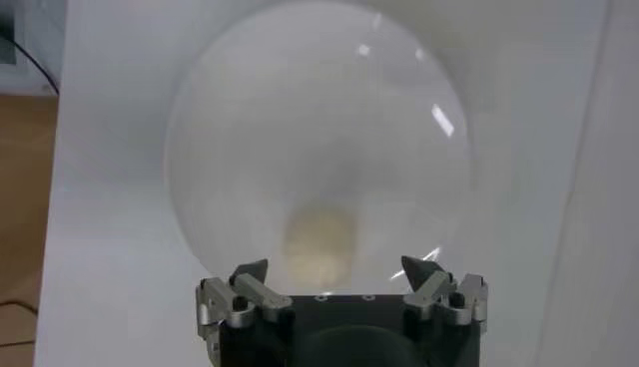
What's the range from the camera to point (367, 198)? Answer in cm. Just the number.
36.1
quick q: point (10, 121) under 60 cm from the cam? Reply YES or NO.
NO
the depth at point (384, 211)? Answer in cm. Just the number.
36.7
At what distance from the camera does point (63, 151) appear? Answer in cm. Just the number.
29.1
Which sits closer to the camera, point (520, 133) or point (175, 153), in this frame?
point (175, 153)
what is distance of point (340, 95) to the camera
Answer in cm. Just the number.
33.9
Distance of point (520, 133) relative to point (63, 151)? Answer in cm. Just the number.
49.4
